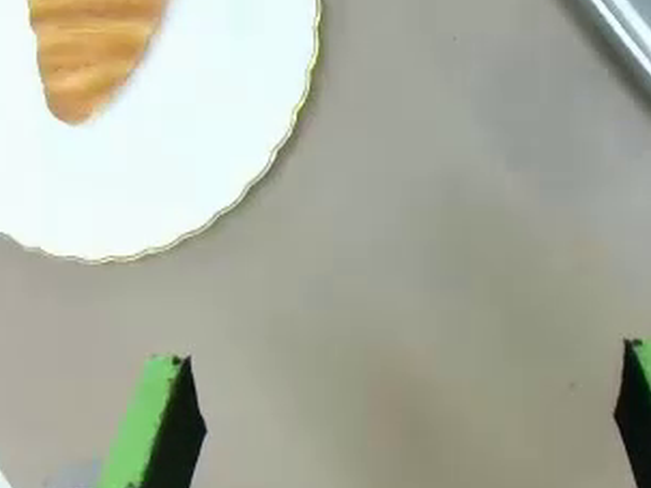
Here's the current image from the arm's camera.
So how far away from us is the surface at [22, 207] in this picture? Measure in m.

The surface at [22, 207] sits about 0.366 meters away.

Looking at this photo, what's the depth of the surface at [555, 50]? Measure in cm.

Depth: 33.0 centimeters.

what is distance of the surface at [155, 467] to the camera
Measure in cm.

About 12.0 centimeters from the camera.

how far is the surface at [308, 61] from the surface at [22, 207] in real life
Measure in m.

It comes to 0.161 meters.

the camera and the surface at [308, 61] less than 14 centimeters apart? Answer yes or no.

No

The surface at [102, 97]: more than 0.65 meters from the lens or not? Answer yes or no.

No

